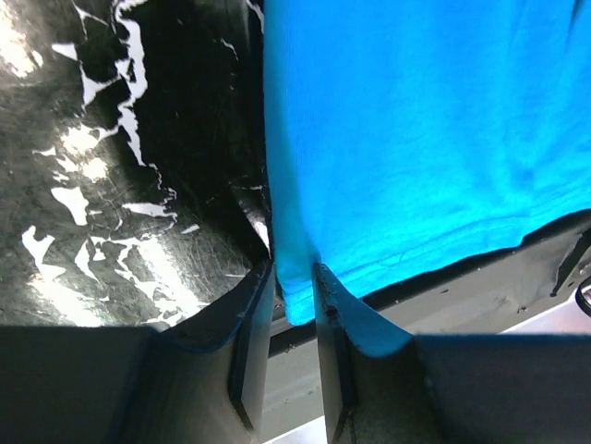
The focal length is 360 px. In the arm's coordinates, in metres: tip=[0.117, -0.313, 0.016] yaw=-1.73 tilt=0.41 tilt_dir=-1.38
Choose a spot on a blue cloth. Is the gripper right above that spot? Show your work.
Blue cloth: at (428, 122)
Going straight down, the gripper lands at: (292, 272)
Offset right in the image ≈ 0.049 m
Offset up in the image ≈ 0.058 m
Image right, in the arm's axes = (cos(yaw), sin(yaw)) = (cos(-1.73), sin(-1.73)) = (-0.159, -0.987)
Image up, in the arm's axes = (-sin(yaw), cos(yaw)) = (0.987, -0.159)
Move = offset right * image right + offset up * image up = 0.049 * (-0.159, -0.987) + 0.058 * (0.987, -0.159) = (0.049, -0.058) m
New position = tip + move = (0.117, -0.313) + (0.049, -0.058) = (0.166, -0.371) m
Length of the move = sqrt(0.049^2 + (-0.058)^2) = 0.076 m
Lined up (within 0.02 m)? 0.076 >= 0.02, so no
